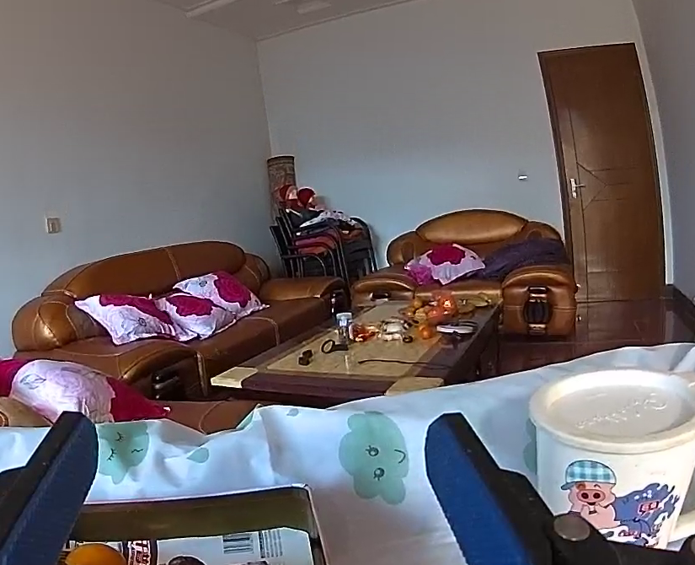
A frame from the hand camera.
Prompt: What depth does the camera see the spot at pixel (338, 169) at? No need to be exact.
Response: About 469 centimeters.

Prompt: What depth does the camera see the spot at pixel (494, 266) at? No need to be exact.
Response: About 352 centimeters.

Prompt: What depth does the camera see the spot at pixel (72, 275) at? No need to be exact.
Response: About 261 centimeters.

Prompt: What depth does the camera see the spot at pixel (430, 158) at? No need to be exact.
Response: About 438 centimeters.

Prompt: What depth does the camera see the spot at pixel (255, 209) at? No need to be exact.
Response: About 456 centimeters.

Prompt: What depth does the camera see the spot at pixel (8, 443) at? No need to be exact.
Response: About 31 centimeters.

